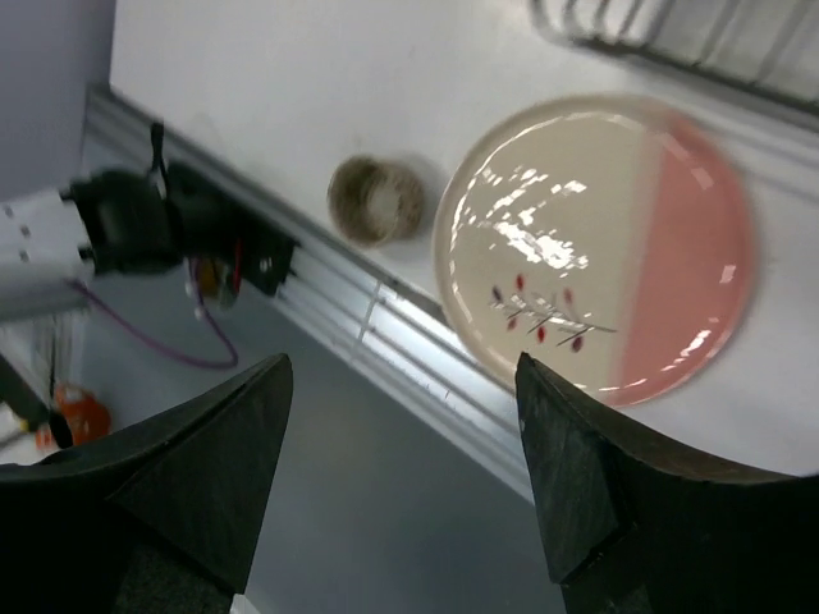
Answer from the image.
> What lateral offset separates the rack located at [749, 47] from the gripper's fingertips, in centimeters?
18.3 to the right
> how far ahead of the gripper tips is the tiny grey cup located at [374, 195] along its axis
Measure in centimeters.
26.1
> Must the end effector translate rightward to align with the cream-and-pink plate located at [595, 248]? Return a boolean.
true
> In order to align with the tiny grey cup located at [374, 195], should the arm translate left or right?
left
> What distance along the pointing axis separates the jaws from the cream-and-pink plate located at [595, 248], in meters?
0.161
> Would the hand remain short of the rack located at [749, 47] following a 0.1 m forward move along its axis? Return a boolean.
true
